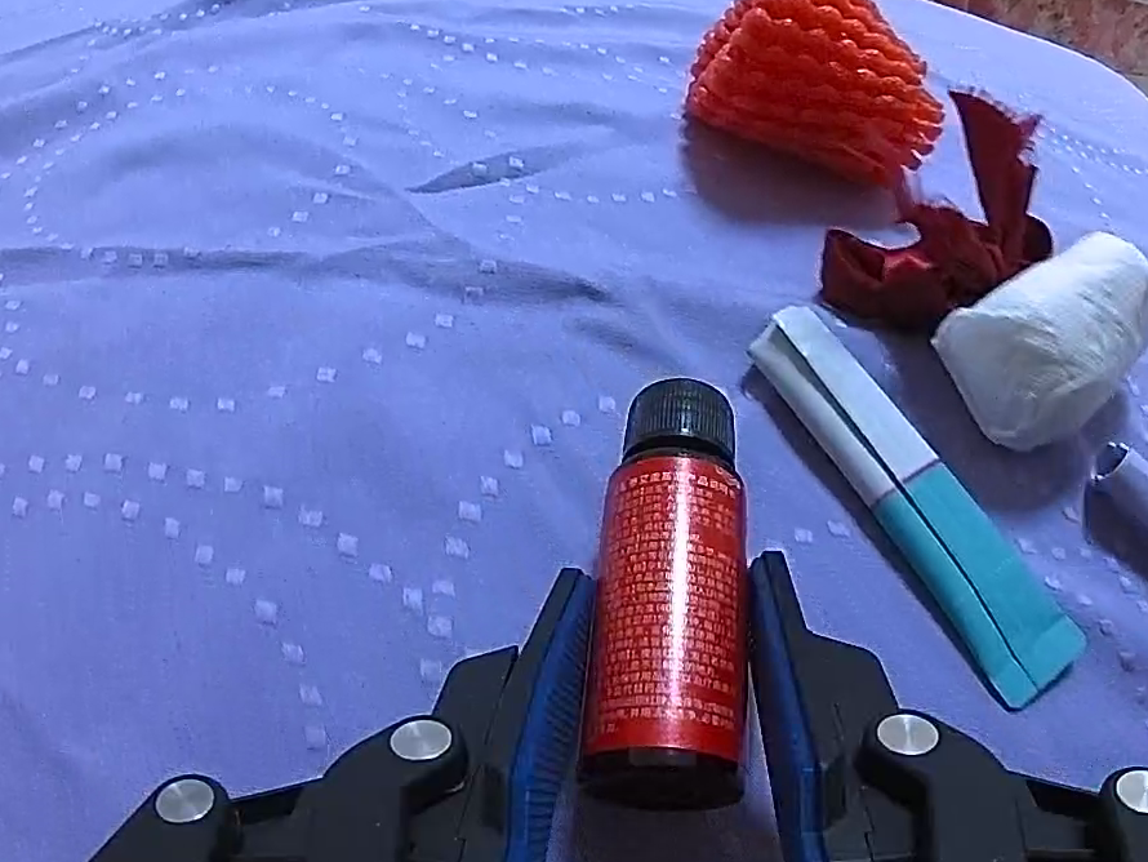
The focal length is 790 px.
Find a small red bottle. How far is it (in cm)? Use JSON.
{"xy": [668, 688], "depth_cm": 10.0}
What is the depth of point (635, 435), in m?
0.137
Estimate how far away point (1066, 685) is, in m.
0.137
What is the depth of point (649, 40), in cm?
27.2
